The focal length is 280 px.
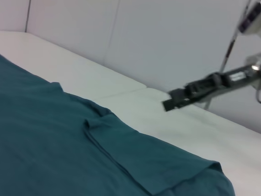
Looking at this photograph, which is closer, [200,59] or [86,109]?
[86,109]

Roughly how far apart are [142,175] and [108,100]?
29.7cm

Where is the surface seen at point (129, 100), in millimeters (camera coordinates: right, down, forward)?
(-3, 8, 709)

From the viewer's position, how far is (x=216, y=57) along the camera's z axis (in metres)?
0.810

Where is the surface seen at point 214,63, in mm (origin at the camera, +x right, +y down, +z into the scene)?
(241, -101, 815)

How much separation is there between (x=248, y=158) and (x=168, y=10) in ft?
1.602

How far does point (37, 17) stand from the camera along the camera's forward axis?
1.097 meters

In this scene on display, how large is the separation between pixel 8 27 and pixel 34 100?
66.1 cm

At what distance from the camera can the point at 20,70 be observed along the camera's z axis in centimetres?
66.0

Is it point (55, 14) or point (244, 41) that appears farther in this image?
point (55, 14)

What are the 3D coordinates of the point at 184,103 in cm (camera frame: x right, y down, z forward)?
(9.9, 1.1, 51.4)

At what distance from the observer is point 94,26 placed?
989 millimetres

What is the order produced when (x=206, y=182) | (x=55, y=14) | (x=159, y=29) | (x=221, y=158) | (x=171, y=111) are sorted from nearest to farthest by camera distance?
1. (x=206, y=182)
2. (x=221, y=158)
3. (x=171, y=111)
4. (x=159, y=29)
5. (x=55, y=14)

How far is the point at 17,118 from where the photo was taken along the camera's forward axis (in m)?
0.451

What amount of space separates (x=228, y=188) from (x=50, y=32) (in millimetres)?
893

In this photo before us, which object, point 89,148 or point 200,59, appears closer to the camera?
point 89,148

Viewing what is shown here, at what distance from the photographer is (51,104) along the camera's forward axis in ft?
1.746

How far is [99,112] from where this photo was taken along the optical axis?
552 millimetres

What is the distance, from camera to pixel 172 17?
0.848 meters

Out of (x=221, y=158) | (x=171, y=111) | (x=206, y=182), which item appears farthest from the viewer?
(x=171, y=111)

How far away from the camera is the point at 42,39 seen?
3.560 ft

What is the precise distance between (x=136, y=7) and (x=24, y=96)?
521 millimetres

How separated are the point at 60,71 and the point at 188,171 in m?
0.487
